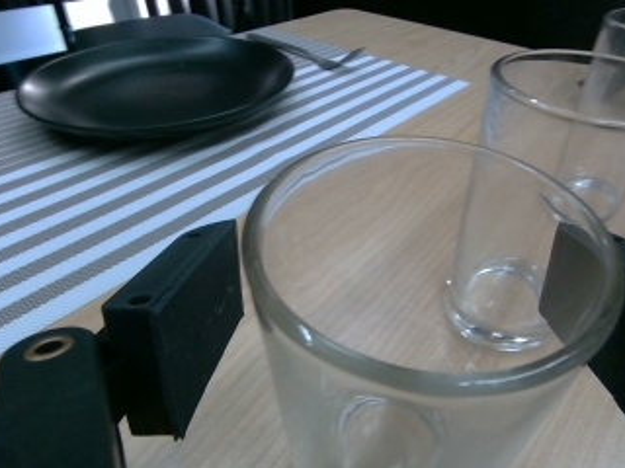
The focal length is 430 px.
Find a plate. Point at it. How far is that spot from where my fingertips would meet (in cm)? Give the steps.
Where the fingertips would meet: pixel (393, 262), depth ≈ 11.4 cm
Plate: pixel (153, 82), depth ≈ 38.0 cm
Forward = object depth − fingertip depth = 38.0 − 11.4 = 26.6 cm
Right of the fingertips ≈ -19.4 cm
Down from the fingertips ≈ -14.4 cm
Straight-line distance = √(forward² + right² + down²) = √(26.6² + (-19.4)² + (-14.4)²) = 35.9 cm
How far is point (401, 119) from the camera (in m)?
0.36
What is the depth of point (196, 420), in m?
0.16
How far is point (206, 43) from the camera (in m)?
0.41
